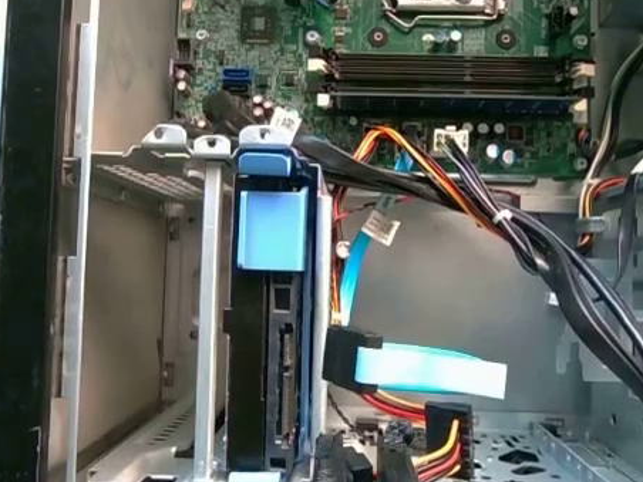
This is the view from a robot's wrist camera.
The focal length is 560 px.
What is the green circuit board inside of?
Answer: The green circuit board is inside a metal computer case.
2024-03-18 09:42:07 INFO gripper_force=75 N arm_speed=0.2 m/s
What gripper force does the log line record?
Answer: The log line records a gripper force of 75 N.
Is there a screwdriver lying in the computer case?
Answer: No, there is no screwdriver in view.
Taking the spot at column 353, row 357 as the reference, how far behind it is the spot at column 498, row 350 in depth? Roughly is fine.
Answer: 21 cm, approximately.
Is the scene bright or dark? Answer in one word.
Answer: Bright
